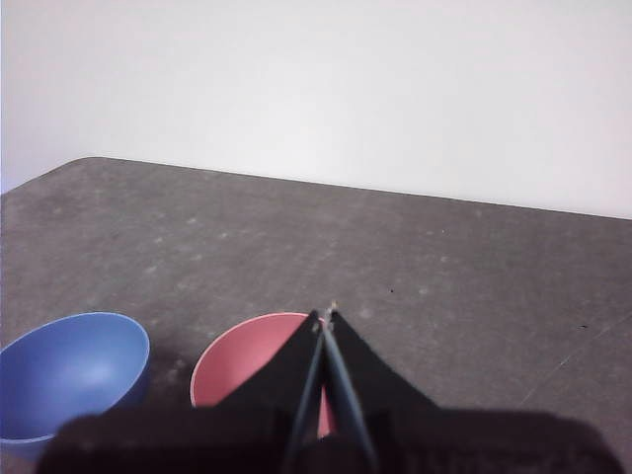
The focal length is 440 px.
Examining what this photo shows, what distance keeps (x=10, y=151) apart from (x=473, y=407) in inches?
45.73

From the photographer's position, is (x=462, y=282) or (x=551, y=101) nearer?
(x=462, y=282)

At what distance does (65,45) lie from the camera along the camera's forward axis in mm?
878

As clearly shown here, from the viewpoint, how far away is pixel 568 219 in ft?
2.370

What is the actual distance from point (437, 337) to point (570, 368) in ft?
0.444

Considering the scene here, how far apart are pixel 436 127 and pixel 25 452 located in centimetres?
67.6

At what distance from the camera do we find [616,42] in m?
0.602

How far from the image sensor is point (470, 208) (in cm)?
76.4

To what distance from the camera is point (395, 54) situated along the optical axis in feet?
2.302

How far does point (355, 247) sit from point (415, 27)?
34.3 centimetres

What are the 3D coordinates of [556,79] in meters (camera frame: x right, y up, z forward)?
(0.337, 0.227, 0.648)

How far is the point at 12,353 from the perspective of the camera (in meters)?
0.419

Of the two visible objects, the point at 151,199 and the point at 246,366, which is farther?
the point at 151,199

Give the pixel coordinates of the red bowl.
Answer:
[247, 366]

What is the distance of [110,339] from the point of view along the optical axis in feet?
1.498

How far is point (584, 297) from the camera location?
1.841 feet

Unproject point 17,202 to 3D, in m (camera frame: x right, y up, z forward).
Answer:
(-0.565, 0.061, 0.824)

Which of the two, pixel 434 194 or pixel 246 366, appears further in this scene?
pixel 434 194
